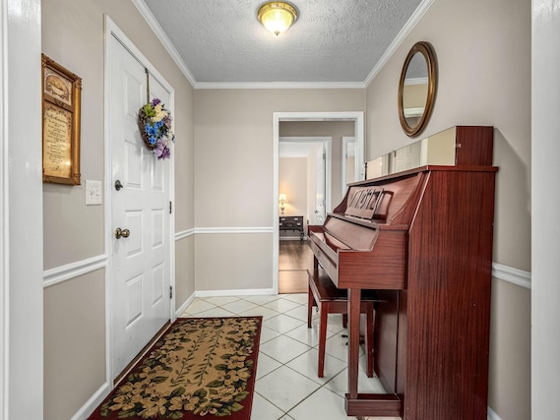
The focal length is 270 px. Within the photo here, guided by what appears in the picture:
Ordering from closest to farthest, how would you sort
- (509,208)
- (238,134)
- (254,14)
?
(509,208)
(254,14)
(238,134)

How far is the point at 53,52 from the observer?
3.85 ft

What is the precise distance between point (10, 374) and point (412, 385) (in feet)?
4.88

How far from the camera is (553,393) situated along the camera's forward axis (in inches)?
31.7

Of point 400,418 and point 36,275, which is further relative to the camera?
point 400,418

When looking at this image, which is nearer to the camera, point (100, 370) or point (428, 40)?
point (100, 370)

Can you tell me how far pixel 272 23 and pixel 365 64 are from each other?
121cm

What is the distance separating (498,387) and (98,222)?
2.10m

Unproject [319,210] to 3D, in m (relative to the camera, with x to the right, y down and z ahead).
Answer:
(0.70, 0.00, 4.85)

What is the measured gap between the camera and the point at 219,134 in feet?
10.4

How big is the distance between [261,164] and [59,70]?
214cm

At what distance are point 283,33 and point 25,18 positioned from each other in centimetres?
182

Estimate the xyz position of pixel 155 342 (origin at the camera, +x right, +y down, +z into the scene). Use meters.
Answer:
(-0.96, 1.03, 2.13)

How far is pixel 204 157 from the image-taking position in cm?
317

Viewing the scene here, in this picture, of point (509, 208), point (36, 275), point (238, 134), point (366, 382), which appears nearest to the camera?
point (36, 275)

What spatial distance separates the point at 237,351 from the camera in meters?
1.98

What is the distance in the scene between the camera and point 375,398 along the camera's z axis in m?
1.34

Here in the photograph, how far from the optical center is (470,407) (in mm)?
1232

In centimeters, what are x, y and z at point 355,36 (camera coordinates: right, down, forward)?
(63, -145, 228)

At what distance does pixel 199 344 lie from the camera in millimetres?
2086

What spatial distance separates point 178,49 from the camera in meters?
2.47

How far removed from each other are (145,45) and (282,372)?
2.45 metres
